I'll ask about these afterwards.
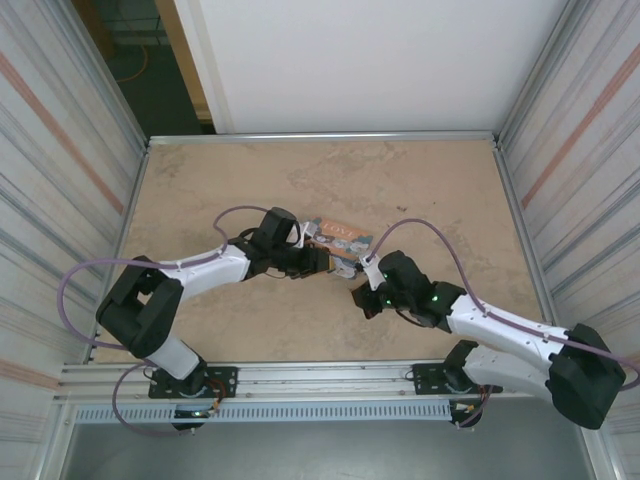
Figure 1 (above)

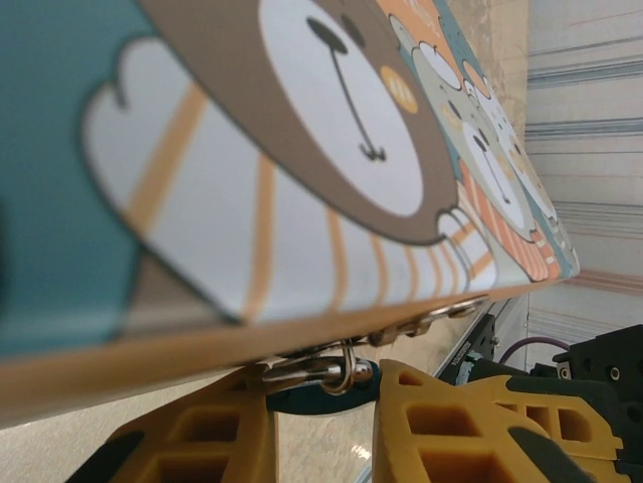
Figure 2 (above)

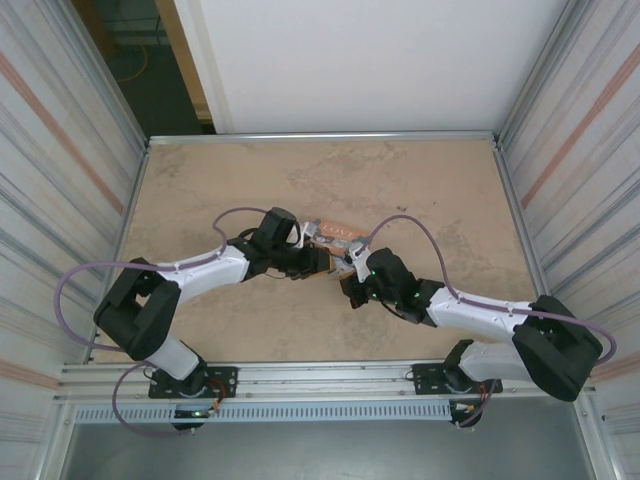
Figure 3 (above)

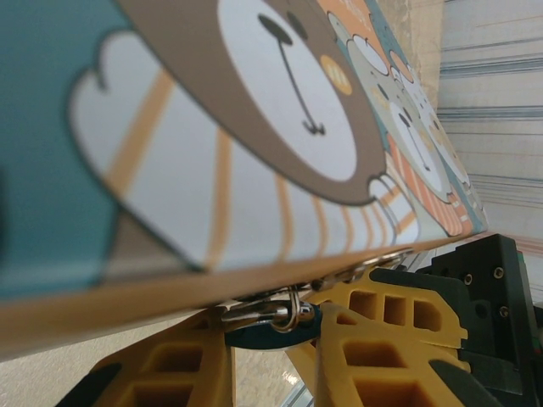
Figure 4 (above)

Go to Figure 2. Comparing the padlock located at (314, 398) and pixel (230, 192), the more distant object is the padlock located at (314, 398).
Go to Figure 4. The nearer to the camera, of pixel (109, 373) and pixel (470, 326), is pixel (109, 373).
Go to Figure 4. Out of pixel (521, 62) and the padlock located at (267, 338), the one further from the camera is pixel (521, 62).
